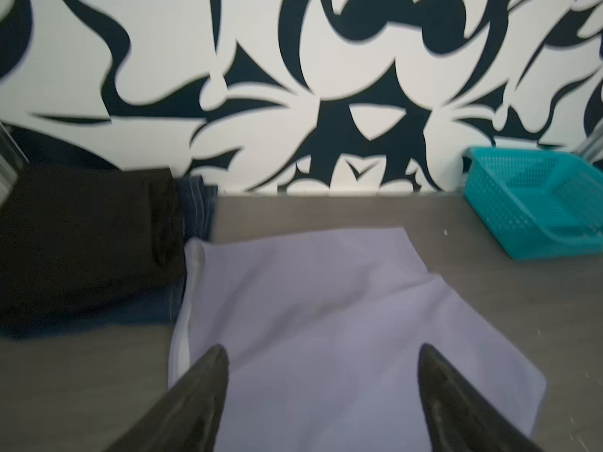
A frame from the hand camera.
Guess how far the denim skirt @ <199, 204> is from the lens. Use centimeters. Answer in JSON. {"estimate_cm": 42.5}
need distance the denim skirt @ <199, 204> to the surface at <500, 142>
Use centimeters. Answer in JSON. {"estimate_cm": 67.6}
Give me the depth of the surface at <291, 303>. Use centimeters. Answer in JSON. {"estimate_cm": 37.4}
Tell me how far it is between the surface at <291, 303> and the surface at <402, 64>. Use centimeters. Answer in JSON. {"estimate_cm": 40.9}
